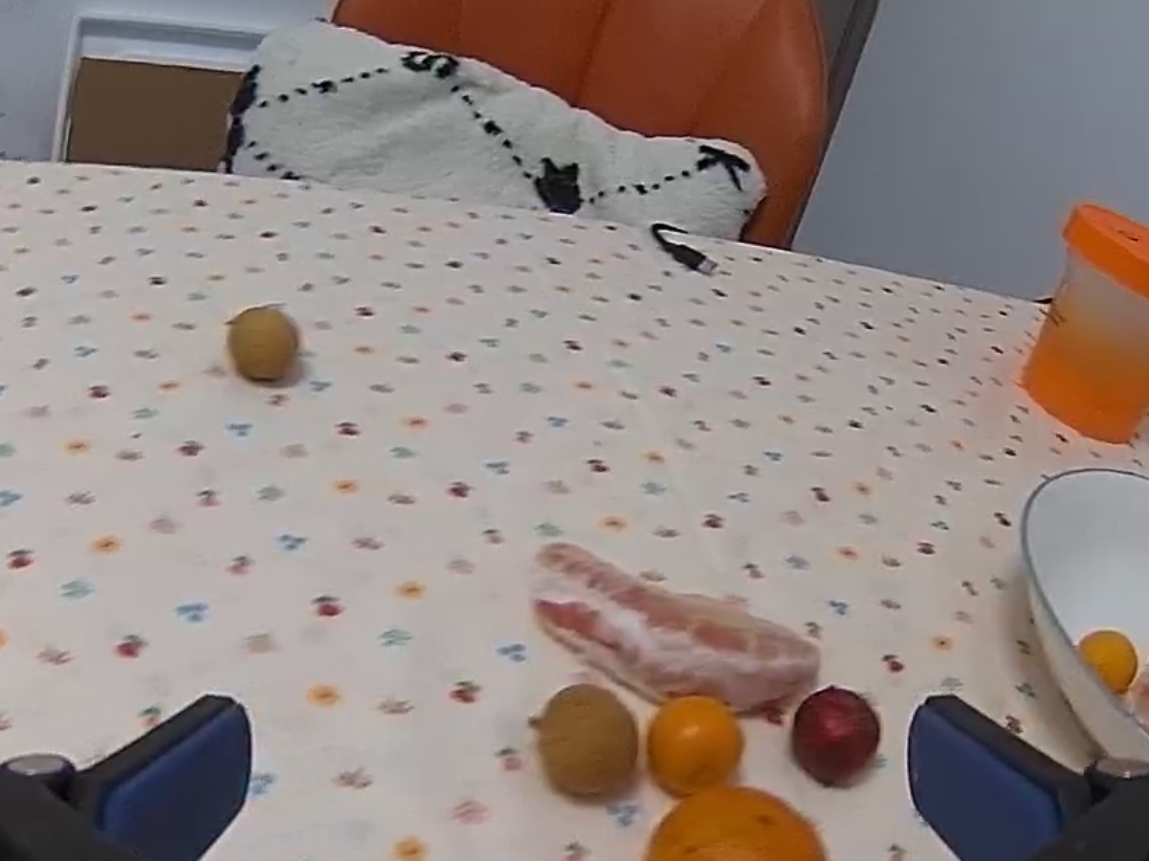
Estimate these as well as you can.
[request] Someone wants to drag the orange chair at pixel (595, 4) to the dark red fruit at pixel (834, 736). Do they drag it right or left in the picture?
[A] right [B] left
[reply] A
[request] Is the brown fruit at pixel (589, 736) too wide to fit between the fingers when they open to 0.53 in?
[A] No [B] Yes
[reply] B
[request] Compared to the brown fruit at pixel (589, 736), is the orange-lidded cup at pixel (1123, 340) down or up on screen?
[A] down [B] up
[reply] B
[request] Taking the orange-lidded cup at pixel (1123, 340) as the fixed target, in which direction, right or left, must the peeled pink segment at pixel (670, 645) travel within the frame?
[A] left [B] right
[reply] B
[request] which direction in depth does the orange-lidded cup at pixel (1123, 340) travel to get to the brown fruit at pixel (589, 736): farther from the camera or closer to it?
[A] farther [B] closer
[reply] B
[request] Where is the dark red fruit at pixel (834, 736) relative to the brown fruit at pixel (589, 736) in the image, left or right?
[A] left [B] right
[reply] B
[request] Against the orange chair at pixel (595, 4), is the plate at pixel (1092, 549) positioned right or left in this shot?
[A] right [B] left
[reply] A
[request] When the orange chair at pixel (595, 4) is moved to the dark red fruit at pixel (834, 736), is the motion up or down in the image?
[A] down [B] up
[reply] A
